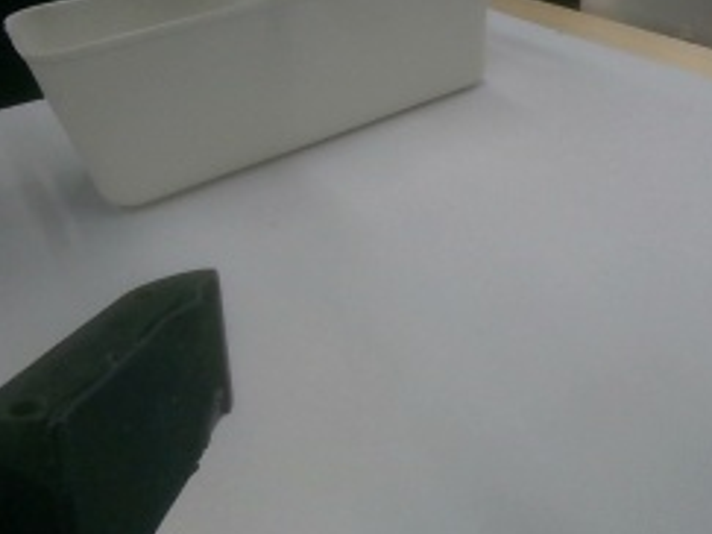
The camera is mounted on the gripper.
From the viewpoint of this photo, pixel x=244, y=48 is 0.354 m away.
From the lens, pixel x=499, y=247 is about 0.302 m away.
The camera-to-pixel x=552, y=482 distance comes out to 0.204 m.
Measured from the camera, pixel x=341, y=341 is 0.272 m away.
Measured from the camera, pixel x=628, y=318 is 0.252 m away.
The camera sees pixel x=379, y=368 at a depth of 0.257 m.
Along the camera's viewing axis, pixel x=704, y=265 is 0.267 m out.
